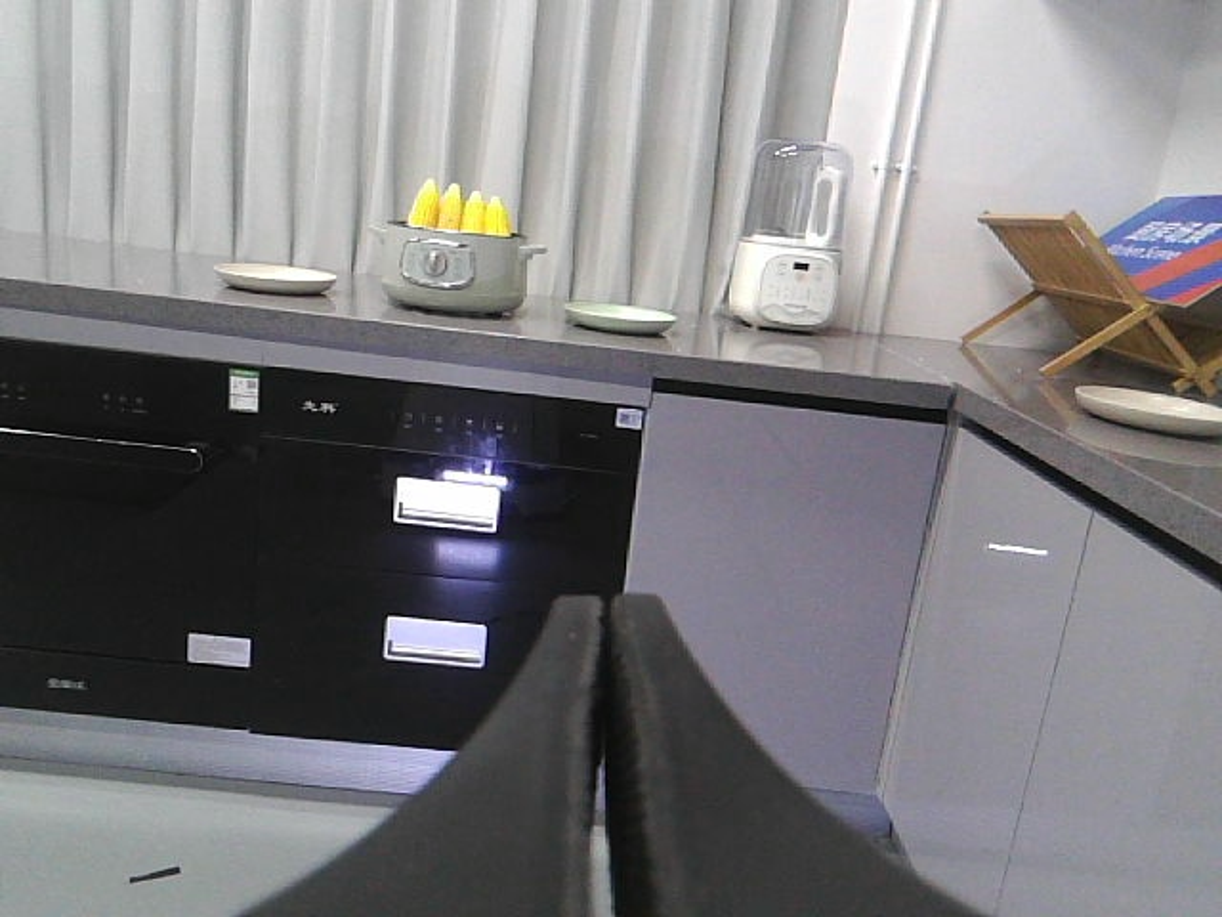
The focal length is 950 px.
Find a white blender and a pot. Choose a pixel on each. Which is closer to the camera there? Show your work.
White blender: pixel (787, 258), depth ≈ 181.8 cm
Pot: pixel (434, 268), depth ≈ 149.9 cm
Compare the depths: 149.9 < 181.8
Answer: pot
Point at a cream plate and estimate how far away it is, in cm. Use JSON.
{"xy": [264, 277], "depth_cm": 154.8}
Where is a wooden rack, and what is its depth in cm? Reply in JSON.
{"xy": [1072, 268], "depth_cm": 170.0}
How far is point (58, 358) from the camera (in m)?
1.436
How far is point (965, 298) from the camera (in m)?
2.047
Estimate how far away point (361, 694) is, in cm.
158.7
